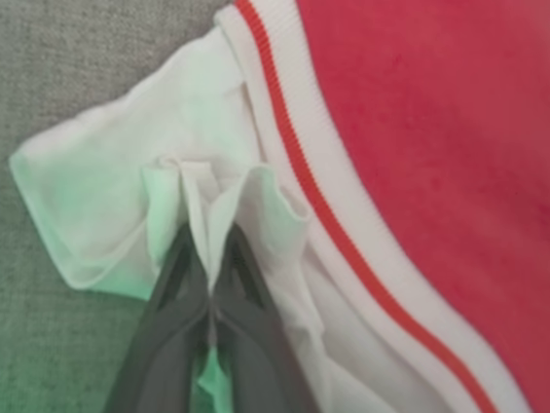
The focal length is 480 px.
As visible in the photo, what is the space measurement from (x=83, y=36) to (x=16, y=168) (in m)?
0.029

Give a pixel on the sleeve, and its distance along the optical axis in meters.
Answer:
(122, 150), 0.088 meters

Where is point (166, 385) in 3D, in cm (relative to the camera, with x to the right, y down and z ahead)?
(-1.4, 2.3, 6.3)

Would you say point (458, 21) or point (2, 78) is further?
point (458, 21)

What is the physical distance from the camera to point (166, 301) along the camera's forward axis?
7.6 cm

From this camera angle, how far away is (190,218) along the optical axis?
87 mm

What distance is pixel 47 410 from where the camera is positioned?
82 millimetres

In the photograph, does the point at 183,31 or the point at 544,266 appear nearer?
the point at 183,31

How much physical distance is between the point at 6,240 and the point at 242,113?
0.051 meters

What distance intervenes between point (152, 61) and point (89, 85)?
1.4 cm

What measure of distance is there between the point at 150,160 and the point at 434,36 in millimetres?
76

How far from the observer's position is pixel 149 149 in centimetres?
9.0

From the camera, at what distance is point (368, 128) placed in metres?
0.109

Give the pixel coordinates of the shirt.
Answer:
(520,207)

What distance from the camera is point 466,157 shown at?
0.118m

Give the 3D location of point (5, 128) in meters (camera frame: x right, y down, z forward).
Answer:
(-0.049, -0.014, 0.080)

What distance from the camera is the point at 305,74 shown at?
10.3 centimetres

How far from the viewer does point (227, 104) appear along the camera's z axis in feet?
0.318
